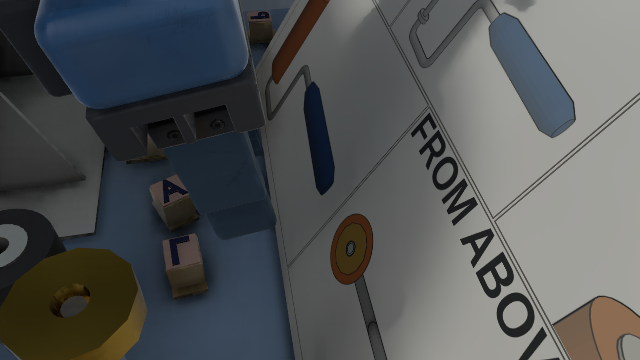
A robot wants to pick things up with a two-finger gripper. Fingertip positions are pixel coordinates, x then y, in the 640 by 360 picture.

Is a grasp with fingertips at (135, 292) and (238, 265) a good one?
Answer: Yes

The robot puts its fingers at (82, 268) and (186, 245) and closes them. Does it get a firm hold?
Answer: No

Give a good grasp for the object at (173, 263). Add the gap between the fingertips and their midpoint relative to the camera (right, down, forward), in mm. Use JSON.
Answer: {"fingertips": [[150, 281], [222, 264]], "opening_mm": 42, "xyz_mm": [-79, 55, 294]}

